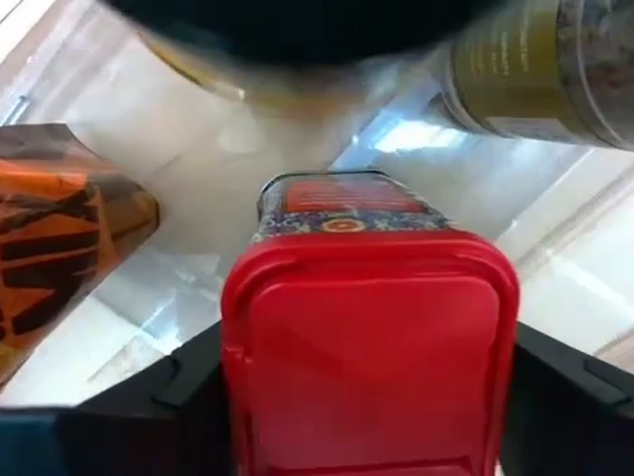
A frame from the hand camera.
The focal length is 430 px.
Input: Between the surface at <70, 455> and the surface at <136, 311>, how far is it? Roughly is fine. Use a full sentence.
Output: A straight line from the surface at <136, 311> to the surface at <70, 455> would be 126 millimeters long.
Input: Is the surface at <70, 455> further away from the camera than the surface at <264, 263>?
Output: no
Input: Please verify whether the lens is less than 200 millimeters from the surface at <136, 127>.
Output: yes
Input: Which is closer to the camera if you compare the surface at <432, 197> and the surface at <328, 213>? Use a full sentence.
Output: Measured from the camera, the closer of the surface at <432, 197> and the surface at <328, 213> is the surface at <328, 213>.
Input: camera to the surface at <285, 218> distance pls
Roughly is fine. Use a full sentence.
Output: The surface at <285, 218> has a depth from the camera of 84 millimeters.
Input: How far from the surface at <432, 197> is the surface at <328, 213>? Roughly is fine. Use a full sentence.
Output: The 3D distance between the surface at <328, 213> and the surface at <432, 197> comes to 73 millimeters.
